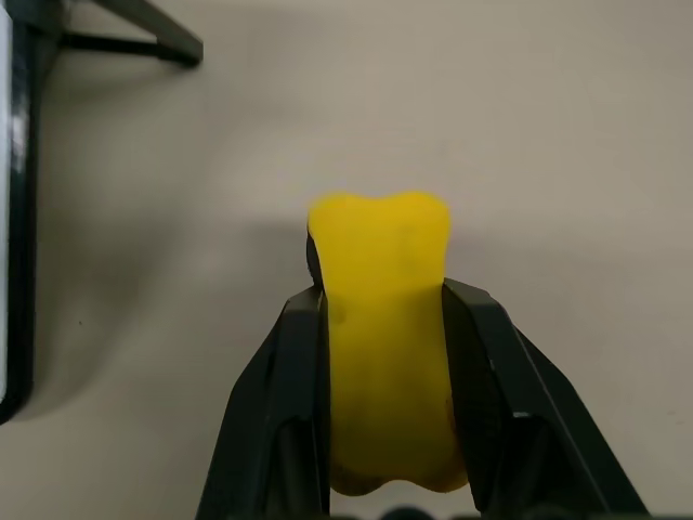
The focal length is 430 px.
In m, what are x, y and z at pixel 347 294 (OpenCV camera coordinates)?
(0.001, 0.007, 0.091)

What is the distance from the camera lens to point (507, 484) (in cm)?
6.6

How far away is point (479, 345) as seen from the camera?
0.233 feet

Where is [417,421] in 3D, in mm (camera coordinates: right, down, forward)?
(15, 32, 84)

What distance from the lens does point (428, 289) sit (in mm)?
94

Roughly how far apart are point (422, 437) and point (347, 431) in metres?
0.015

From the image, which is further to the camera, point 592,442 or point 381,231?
point 381,231

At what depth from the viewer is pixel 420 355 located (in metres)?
0.088

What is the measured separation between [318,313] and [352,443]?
2.6 cm

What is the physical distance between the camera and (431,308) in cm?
9.2

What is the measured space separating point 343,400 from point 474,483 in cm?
2.7

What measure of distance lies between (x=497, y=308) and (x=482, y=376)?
0.047ft

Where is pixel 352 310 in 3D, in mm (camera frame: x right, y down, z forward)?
(2, 11, 90)

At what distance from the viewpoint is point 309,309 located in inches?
3.11

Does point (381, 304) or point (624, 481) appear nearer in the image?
point (624, 481)

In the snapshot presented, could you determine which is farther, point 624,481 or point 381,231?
point 381,231

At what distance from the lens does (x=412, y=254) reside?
0.098 m

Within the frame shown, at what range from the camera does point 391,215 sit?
0.104 m

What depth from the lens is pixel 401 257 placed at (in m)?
0.097

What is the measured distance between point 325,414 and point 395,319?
2.7cm
